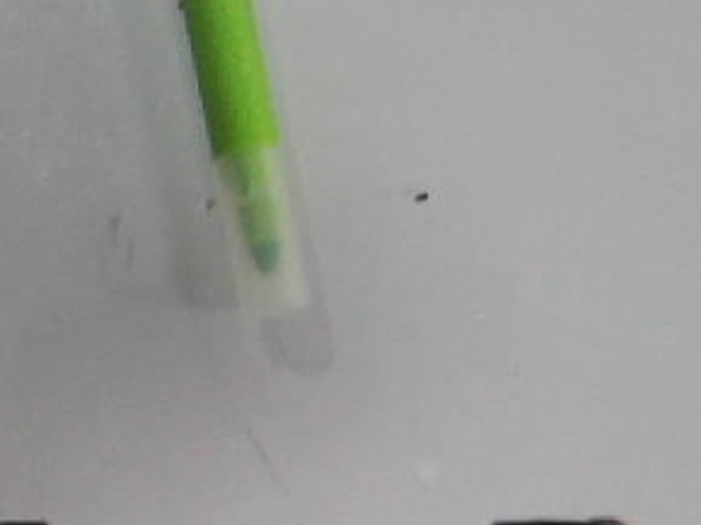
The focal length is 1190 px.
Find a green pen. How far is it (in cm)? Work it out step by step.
Position in the image: (255, 110)
Endpoints: (189, 31), (258, 17)
Size in pixels = √((258 − 189)² + (31 − 17)²) = 70 px
Actual size ≈ 1.5 cm
Distance = focal length × actual size ÷ size in pixels = 1190 × 1.5 ÷ 70 = 25.5 cm
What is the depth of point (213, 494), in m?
0.26
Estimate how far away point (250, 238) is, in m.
0.27
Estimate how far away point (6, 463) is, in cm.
25.9
